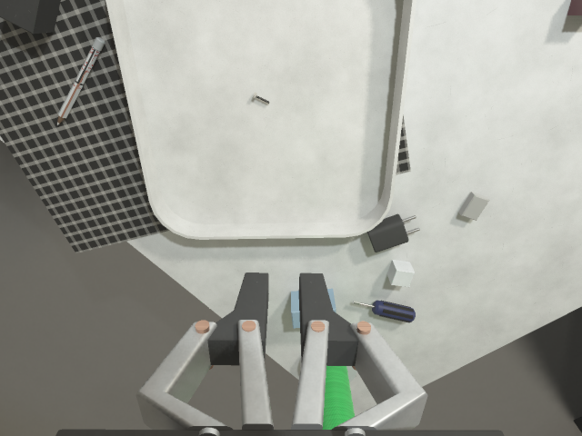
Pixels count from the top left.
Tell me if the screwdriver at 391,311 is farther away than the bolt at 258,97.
yes
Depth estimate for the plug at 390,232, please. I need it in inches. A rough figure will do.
roughly 18 inches
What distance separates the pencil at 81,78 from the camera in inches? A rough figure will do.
roughly 16 inches
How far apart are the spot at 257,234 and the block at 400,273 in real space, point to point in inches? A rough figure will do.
roughly 8 inches
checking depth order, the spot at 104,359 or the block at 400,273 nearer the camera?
the block at 400,273
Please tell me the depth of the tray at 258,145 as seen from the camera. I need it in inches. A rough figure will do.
roughly 17 inches
